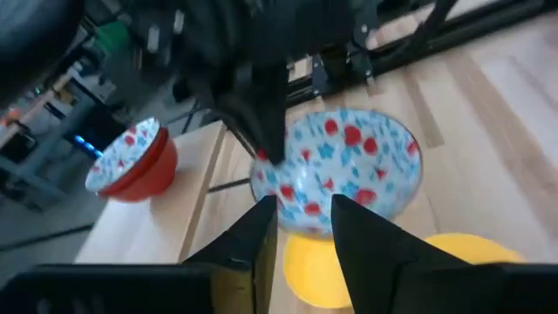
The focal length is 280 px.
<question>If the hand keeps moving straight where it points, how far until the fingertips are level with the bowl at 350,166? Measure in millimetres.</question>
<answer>About 121 millimetres.</answer>
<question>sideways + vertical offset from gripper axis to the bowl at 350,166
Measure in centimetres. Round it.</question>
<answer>Shift 5 centimetres to the right and 3 centimetres down.</answer>
